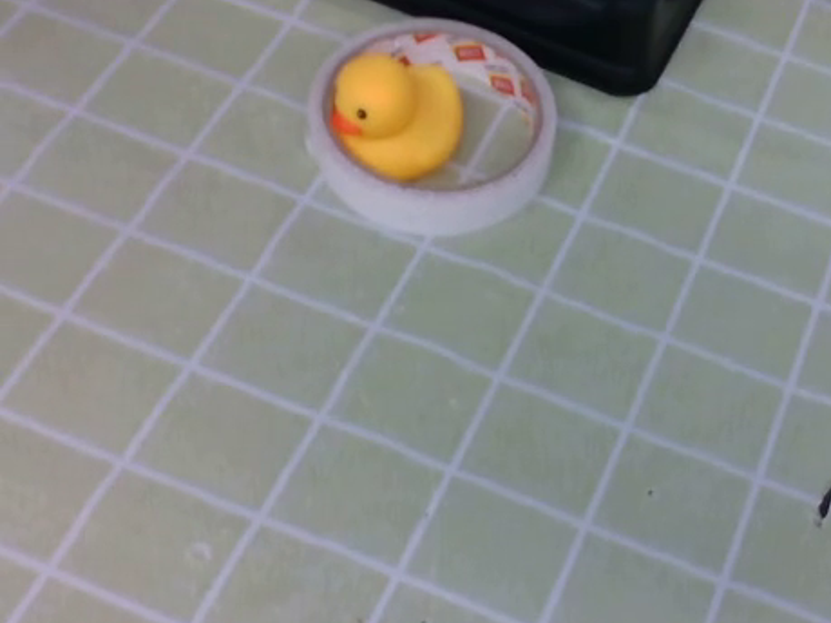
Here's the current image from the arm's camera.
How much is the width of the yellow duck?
It measures about 5.0 cm.
